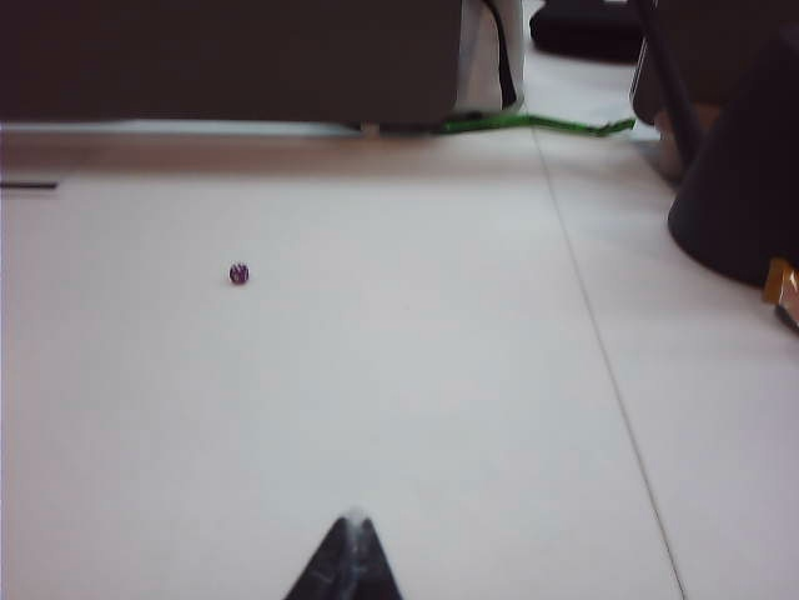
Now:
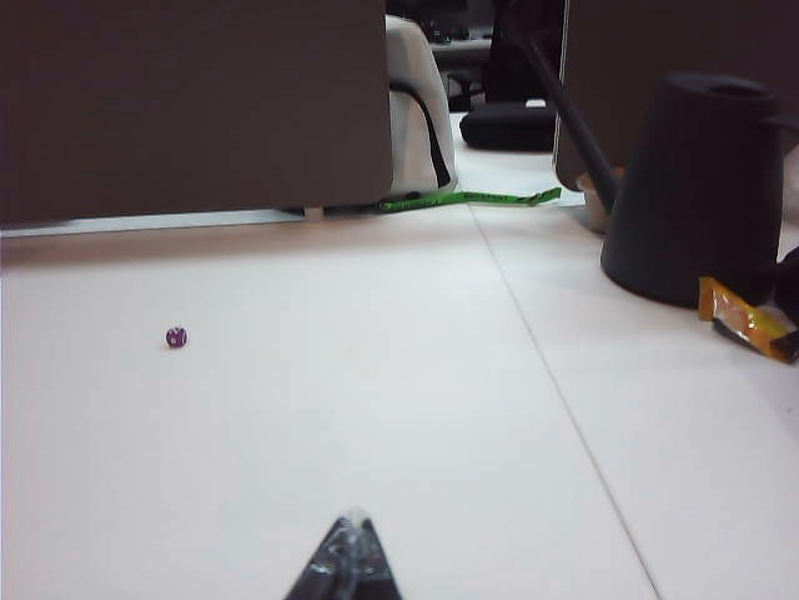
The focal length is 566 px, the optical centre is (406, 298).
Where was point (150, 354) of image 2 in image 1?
[211, 289]
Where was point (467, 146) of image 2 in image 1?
[536, 48]
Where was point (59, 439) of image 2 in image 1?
[138, 377]
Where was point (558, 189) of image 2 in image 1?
[632, 120]
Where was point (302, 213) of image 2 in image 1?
[359, 128]
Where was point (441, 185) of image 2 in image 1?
[505, 105]
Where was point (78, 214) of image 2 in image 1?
[138, 114]
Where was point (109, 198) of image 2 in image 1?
[165, 102]
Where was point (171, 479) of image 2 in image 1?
[242, 431]
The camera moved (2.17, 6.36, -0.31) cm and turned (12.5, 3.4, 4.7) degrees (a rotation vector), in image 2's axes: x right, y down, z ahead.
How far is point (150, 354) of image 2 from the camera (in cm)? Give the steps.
In image 1: (211, 289)
Lens distortion: small
Corrected for the turn = (211, 289) rotated by (-12.5, -3.4, -4.7) degrees = (172, 434)
Parallax in y = 434 − 354 = 80 px
Pixels from centre = 434 − 298 = 136 px
Depth = (focal length × move down − pixels from centre × move ahead) ÷ parallax = (566 × 6.36 − 136 × (-0.31)) ÷ 80 = (3599.76 − (-42.16)) ÷ 80 = 3641.92 ÷ 80 = 45.5 cm
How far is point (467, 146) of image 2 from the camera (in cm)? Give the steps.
In image 1: (536, 48)
Lens distortion: small
Corrected for the turn = (536, 48) rotated by (-12.5, -3.4, -4.7) degrees = (479, 179)
Parallax in y = 179 − 146 = 33 px
Pixels from centre = 179 − 298 = -119 px
Depth = (focal length × move down − pixels from centre × move ahead) ÷ parallax = (566 × 6.36 − (-119) × (-0.31)) ÷ 33 = (3599.76 − 36.89) ÷ 33 = 3562.87 ÷ 33 = 108.0 cm
